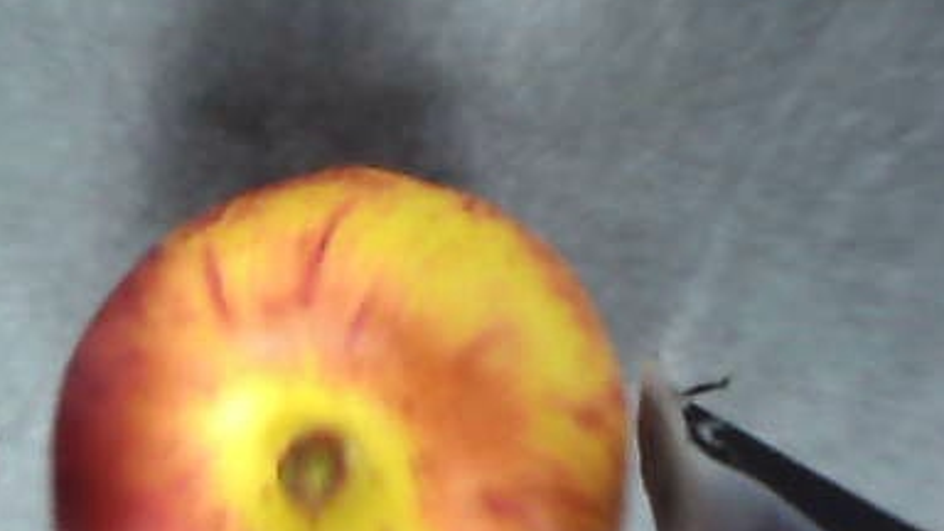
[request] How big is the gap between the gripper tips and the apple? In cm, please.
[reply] 1.2
